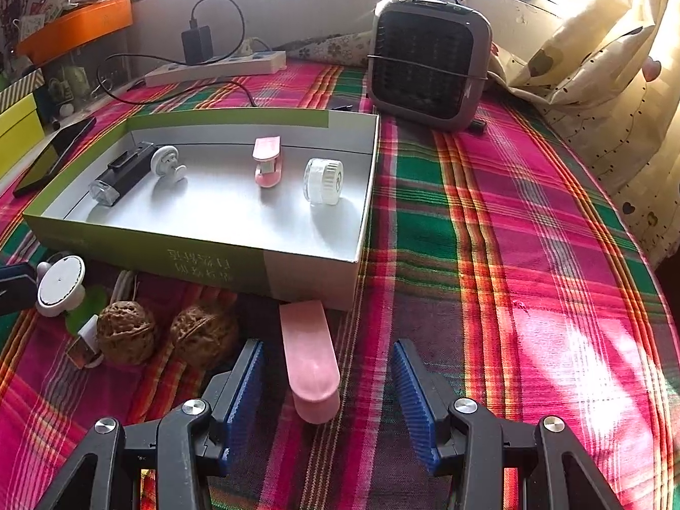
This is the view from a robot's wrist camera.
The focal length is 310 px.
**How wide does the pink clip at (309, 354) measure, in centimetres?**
1.7

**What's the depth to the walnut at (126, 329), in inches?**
4.3

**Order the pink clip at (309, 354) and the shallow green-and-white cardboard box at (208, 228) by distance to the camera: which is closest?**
pink clip

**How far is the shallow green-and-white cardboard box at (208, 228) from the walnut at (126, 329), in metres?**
0.086

